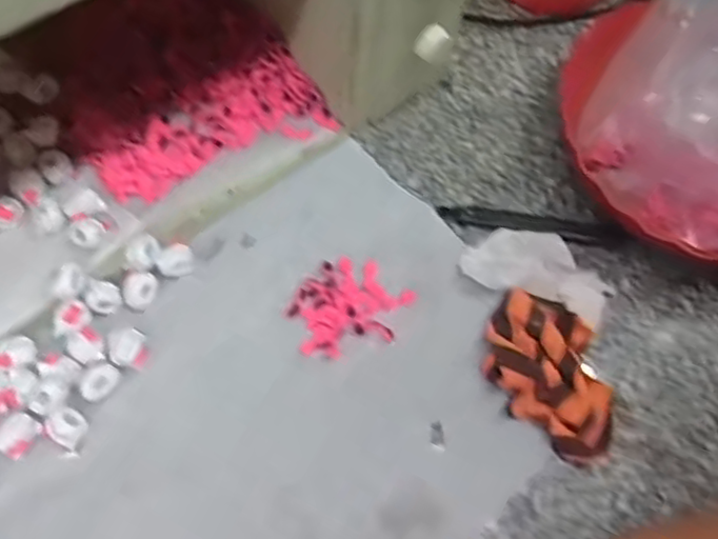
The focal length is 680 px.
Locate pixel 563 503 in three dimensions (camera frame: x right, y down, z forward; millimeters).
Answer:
(131, 150, 436)

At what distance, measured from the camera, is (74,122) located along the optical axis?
49.9 centimetres

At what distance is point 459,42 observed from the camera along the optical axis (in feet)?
1.96

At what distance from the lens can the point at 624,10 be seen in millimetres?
574

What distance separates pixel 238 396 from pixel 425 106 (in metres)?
0.28

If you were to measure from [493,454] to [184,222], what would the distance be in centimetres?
26.6

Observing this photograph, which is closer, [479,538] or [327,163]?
[479,538]

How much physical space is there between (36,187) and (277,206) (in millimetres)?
167

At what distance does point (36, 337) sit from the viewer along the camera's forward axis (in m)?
0.46

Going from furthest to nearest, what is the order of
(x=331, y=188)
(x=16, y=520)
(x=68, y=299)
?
(x=331, y=188)
(x=68, y=299)
(x=16, y=520)

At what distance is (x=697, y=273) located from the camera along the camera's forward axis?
509 mm

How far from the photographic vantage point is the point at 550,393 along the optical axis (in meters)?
0.45

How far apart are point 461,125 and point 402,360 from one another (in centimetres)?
21.3

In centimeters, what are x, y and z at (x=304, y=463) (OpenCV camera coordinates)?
(-3.4, 12.3, 43.3)

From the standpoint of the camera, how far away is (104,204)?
1.557ft

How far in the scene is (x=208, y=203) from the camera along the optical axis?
0.50 meters

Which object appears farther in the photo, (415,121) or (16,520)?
(415,121)

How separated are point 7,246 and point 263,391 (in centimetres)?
20.4

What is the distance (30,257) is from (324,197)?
0.21 metres

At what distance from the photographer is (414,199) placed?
0.52 meters

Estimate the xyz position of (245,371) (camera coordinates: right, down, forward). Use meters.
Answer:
(-0.076, 0.068, 0.456)

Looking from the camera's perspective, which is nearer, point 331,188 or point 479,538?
point 479,538

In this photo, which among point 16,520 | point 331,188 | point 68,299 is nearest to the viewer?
point 16,520
